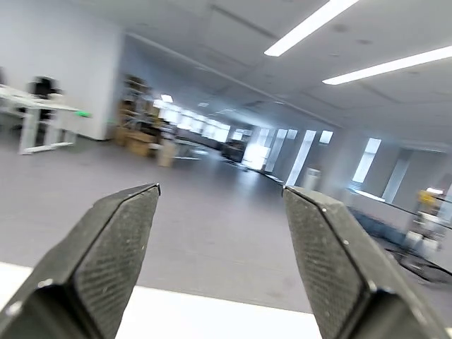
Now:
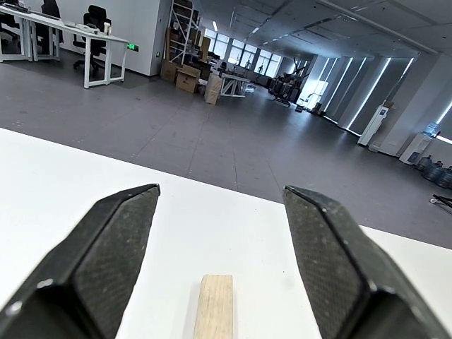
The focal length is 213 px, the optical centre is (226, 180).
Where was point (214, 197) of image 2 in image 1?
[155, 305]
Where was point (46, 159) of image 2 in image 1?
out of view
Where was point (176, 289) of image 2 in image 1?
out of view
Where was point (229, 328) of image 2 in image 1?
out of view
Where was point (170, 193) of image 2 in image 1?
hidden
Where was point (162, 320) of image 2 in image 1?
out of view
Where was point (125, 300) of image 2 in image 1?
on the gripper
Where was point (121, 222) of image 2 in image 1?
on the gripper
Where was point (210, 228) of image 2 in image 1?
out of view
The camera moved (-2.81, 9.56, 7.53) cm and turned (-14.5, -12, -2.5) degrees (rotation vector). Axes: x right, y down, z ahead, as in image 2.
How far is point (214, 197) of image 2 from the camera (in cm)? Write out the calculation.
Match in image 1: (155, 305)
Lens distortion: small
With the camera's turn undone = (155, 305) rotated by (14.5, 12, 2.5) degrees = (203, 235)
Shift in y = 235 − 197 = 38 px
Pixels from centre = 235 − 180 = 55 px
Depth = (focal length × move down − pixels from centre × move ahead) ÷ shift = (213 × 9.56 − 55 × 7.53) ÷ 38 = (2036.28 − 414.15) ÷ 38 = 1622.13 ÷ 38 = 42.7 cm
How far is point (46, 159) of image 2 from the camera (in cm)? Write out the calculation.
Match in image 1: out of view, so can't triangulate
Estimated depth ≈ 37.8 cm
